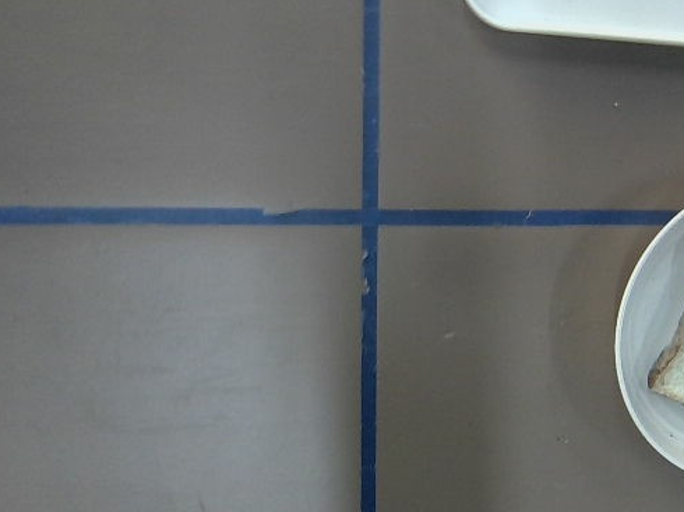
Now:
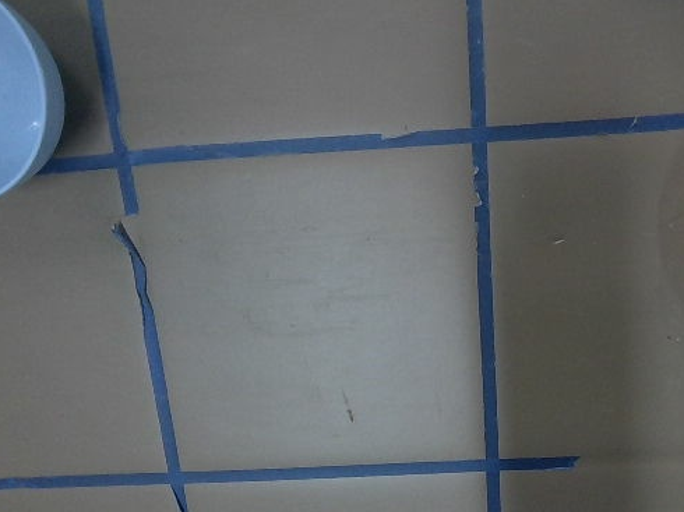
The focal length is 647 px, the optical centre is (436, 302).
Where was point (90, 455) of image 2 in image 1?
out of view
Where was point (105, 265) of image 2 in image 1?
out of view
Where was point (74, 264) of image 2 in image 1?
out of view
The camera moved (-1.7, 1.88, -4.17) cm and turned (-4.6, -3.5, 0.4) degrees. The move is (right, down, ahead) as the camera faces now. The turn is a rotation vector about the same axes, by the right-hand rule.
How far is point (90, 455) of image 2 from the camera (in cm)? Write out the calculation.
In image 1: out of view, so can't triangulate
Estimated depth ≈ 50.2 cm
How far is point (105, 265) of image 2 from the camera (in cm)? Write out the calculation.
In image 1: out of view, so can't triangulate
Estimated depth ≈ 46.4 cm
